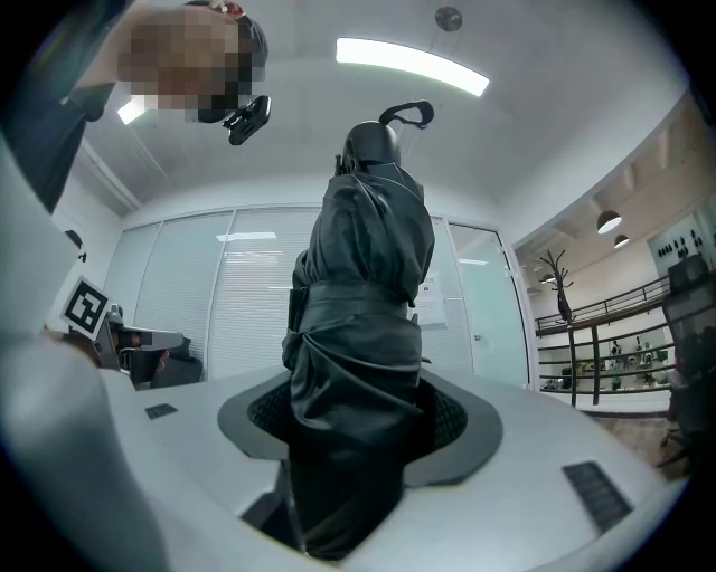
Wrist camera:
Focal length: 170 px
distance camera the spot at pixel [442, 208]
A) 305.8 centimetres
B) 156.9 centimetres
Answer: B) 156.9 centimetres
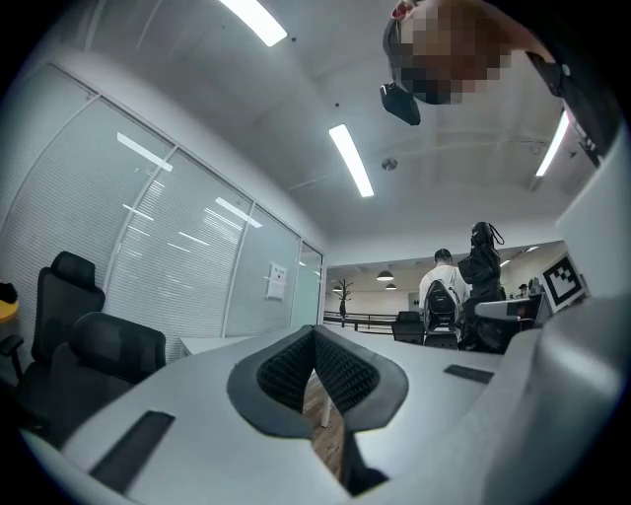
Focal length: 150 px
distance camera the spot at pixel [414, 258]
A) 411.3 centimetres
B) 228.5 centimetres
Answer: B) 228.5 centimetres
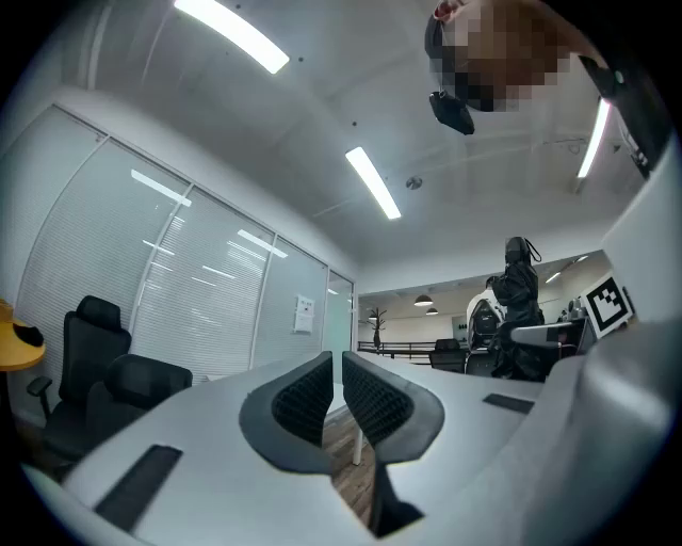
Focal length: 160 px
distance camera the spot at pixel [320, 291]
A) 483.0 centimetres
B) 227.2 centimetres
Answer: B) 227.2 centimetres
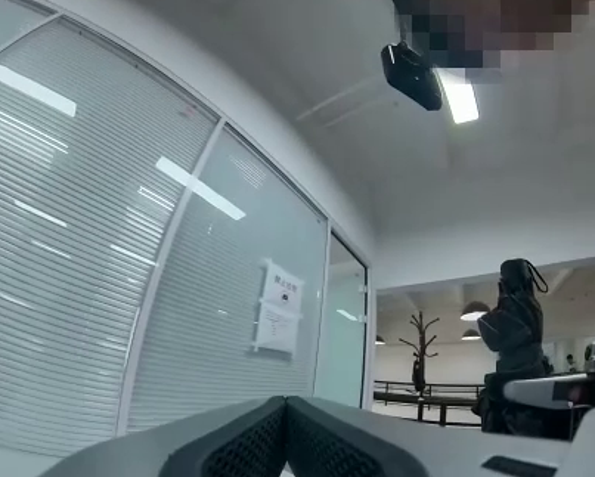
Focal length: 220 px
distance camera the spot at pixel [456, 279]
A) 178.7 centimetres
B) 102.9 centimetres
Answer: A) 178.7 centimetres
